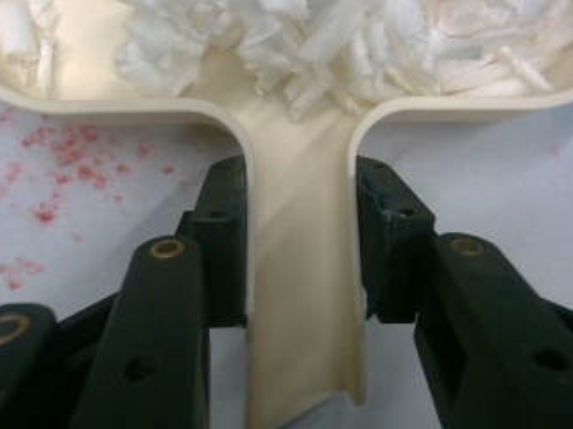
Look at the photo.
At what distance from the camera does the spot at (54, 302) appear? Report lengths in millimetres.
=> 108 mm
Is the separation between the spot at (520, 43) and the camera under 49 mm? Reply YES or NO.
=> NO
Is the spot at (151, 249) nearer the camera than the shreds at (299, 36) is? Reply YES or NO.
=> YES
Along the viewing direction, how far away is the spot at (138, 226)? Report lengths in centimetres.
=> 11.0 cm
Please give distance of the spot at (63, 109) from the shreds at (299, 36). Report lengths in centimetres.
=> 5.7 cm
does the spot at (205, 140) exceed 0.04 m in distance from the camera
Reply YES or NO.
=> YES
